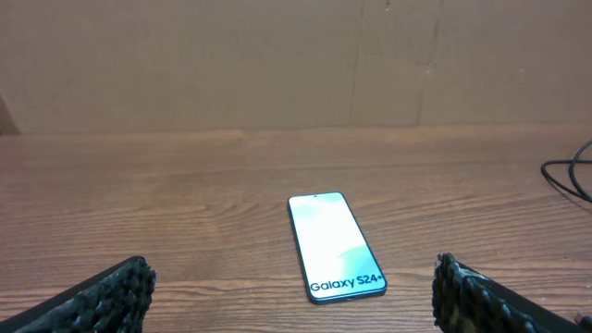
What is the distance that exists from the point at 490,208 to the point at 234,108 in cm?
46.3

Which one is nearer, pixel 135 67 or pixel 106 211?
pixel 106 211

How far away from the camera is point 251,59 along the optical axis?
1.817ft

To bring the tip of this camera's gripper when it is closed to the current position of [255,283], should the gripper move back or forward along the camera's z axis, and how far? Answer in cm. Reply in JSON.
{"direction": "forward", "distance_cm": 19.6}

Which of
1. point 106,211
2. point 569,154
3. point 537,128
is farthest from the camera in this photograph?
point 537,128

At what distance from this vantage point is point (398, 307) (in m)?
0.269

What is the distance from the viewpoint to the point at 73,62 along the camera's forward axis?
20.97 inches

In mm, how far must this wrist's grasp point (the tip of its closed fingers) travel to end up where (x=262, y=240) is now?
253

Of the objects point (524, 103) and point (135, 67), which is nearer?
point (135, 67)

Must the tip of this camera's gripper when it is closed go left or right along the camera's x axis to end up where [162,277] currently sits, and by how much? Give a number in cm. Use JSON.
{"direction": "left", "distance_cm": 13.3}

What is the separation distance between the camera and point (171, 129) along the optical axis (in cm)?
60.9

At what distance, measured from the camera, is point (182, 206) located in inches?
15.52

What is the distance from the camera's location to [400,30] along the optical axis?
0.548 meters

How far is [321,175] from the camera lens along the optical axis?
0.463 m

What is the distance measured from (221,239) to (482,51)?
23.19 inches

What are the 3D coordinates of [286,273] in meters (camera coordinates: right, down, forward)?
(-0.011, 0.107, 0.301)

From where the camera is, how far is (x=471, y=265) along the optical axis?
1.017 ft

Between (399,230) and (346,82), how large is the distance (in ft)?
1.100

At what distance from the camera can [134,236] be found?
1.136 ft

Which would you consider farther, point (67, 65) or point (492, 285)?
point (67, 65)

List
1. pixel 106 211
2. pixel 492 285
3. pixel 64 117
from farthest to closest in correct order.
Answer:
pixel 64 117
pixel 106 211
pixel 492 285

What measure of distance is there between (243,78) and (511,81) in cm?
54.4

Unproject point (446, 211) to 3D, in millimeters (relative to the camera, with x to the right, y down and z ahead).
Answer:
(193, 57, 387)

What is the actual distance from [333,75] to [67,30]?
471 mm

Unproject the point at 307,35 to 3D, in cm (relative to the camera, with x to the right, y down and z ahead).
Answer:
(1.9, -23.7, 54.1)

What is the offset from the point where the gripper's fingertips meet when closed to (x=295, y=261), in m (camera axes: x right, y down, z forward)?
(0.000, 0.065, 0.219)

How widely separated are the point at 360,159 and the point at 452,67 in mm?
285
